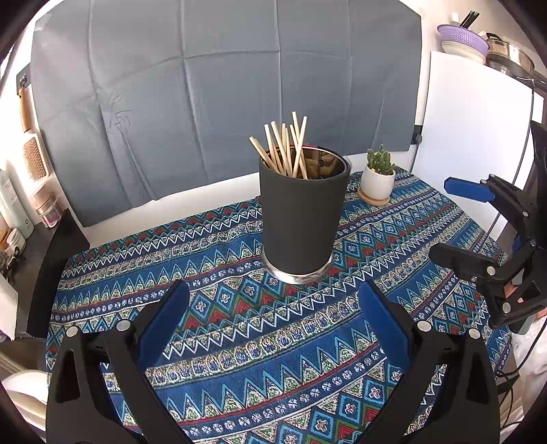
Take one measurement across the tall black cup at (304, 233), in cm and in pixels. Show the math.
Actual size ≈ 19.3 cm
Opposite edges: (304, 147), (304, 282)
Apparent size = 282 − 147 = 135 px
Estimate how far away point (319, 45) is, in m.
0.366
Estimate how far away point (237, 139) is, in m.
0.457
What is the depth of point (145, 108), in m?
0.326
